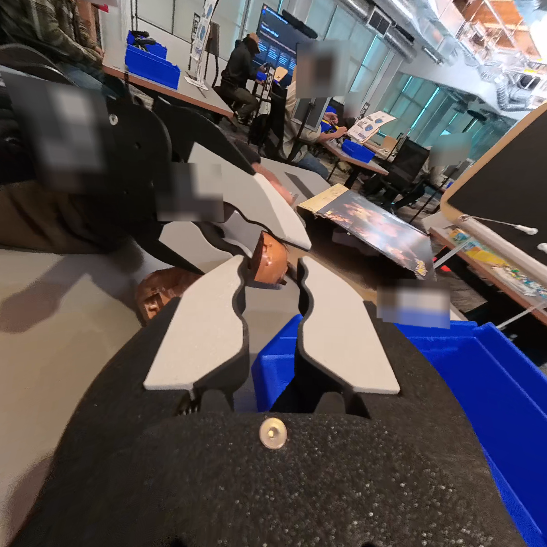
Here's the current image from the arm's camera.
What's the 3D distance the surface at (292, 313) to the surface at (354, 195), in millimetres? approx. 394 millimetres
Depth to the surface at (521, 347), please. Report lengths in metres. approx. 1.335 metres
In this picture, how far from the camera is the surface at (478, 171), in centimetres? approx. 42.8 centimetres
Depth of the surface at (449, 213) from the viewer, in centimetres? approx. 45.3 centimetres
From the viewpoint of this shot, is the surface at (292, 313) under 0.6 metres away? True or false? true
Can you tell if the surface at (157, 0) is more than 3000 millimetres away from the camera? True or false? true
